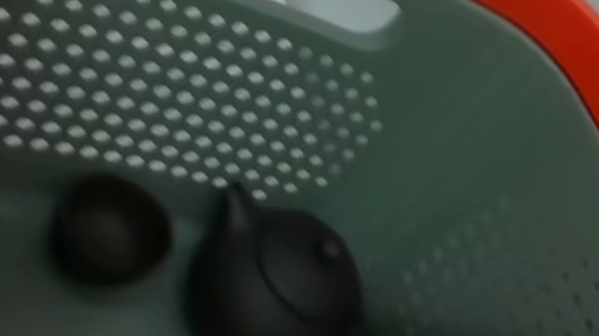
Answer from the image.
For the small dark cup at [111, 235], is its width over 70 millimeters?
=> no
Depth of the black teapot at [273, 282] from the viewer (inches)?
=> Somewhere near 14.5 inches.
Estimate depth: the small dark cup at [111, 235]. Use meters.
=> 0.368 meters or so.
